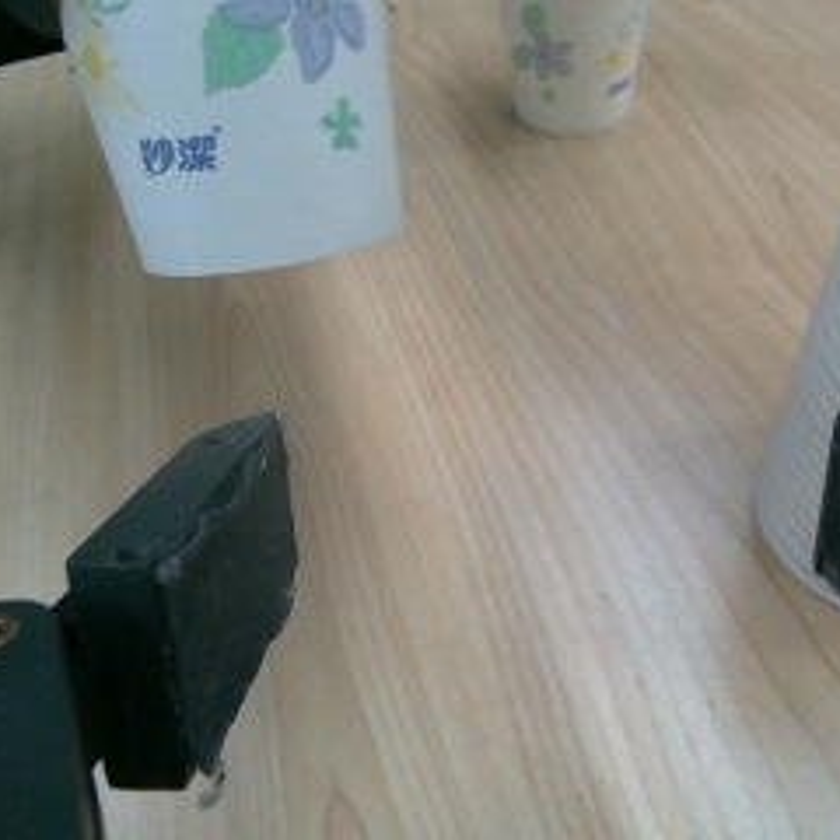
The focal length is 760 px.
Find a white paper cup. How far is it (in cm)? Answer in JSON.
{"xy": [572, 36], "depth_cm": 30.1}
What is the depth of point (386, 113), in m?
0.145
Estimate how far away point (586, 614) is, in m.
0.204
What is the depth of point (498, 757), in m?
0.184
